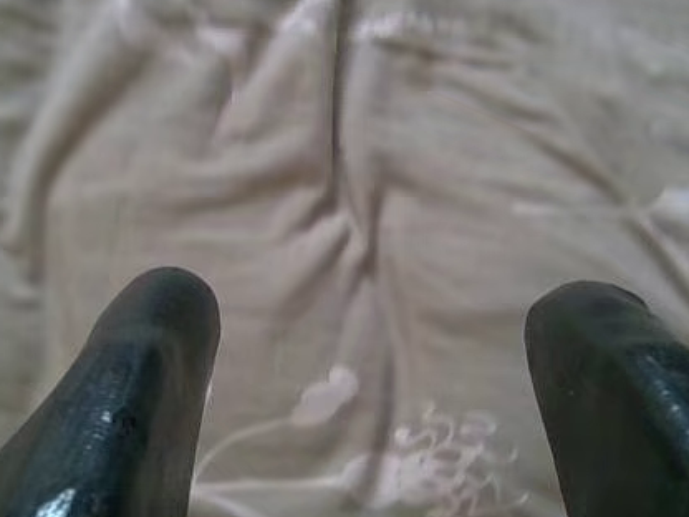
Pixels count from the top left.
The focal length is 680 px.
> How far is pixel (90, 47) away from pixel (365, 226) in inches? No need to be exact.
6 in
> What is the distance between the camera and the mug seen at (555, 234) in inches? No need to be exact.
mug not visible
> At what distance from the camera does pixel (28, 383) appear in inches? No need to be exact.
10 in
